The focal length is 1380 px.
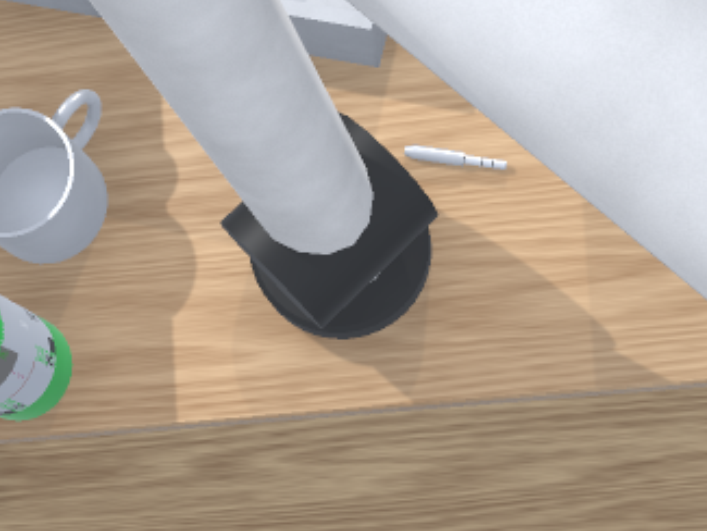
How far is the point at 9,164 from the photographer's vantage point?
101.1cm

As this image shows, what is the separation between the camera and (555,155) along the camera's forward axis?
1.115 feet

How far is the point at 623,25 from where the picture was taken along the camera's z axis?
0.31 metres

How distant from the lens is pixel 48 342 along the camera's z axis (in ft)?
3.05

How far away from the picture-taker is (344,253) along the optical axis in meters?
0.84

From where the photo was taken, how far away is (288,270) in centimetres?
83.6

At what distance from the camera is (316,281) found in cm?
84.2

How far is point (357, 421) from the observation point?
173.6 cm

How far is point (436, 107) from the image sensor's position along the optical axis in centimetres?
99.5
